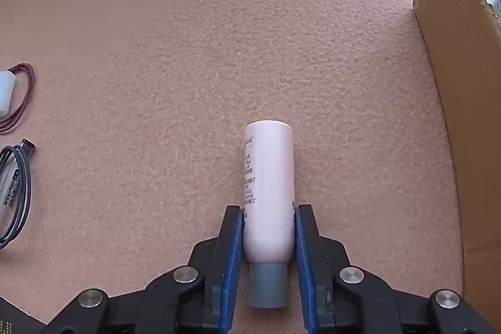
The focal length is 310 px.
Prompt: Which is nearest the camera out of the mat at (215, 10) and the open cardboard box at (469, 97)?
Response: The open cardboard box

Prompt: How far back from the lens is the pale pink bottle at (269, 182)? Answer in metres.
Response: 0.113 m

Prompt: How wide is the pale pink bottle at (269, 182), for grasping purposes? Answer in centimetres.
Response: 1.8 cm

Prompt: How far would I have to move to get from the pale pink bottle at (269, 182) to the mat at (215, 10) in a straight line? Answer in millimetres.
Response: 116 mm

